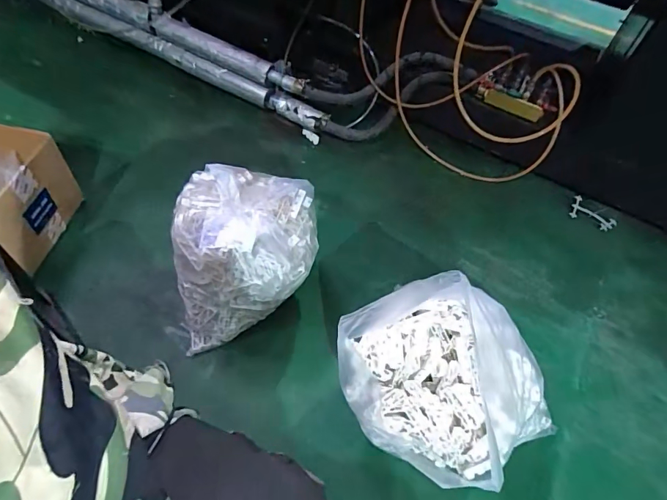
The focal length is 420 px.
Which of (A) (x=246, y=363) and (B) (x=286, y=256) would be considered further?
(A) (x=246, y=363)

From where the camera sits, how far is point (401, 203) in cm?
130.2

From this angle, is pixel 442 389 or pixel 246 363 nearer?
pixel 442 389

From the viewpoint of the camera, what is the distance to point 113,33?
5.306ft

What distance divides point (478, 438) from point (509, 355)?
15.0 cm

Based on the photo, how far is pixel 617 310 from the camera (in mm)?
1133

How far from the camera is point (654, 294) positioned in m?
1.172

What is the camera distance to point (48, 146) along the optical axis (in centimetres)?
100.5

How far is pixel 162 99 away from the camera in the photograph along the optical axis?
5.070ft

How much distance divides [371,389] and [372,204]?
26.63 inches

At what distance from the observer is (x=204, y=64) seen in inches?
57.53

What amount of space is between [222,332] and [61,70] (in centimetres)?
145.2

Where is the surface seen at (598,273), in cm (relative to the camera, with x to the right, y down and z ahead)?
(76.3, 6.9, 120.0)

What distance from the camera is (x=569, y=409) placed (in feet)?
3.071

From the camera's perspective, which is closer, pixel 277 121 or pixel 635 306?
pixel 635 306

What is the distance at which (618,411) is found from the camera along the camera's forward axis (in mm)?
950

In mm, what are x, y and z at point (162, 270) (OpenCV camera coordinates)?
(-438, 52, 1067)

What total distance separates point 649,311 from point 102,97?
6.457 ft

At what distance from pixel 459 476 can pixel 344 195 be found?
0.826 m

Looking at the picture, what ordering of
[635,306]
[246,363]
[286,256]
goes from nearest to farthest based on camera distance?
[286,256]
[246,363]
[635,306]

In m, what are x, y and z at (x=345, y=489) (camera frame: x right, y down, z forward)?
(0.023, 0.456, 0.795)

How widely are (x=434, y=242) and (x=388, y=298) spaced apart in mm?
588

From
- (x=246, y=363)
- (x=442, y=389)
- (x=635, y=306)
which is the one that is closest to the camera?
(x=442, y=389)
